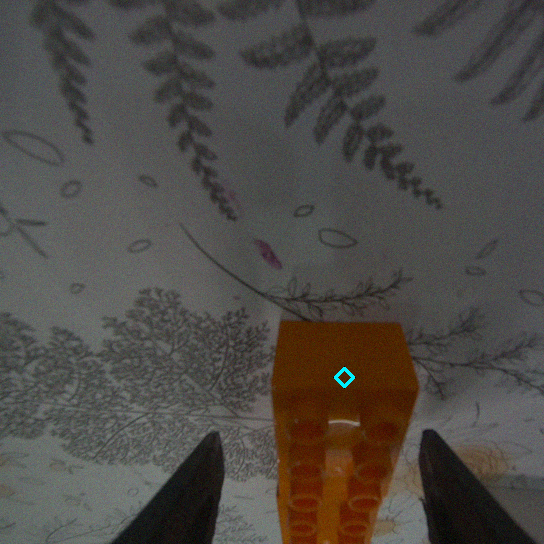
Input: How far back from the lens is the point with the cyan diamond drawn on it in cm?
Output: 6.5
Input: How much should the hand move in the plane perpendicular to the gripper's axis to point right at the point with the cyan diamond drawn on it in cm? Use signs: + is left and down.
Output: (-0.5, -4.0)
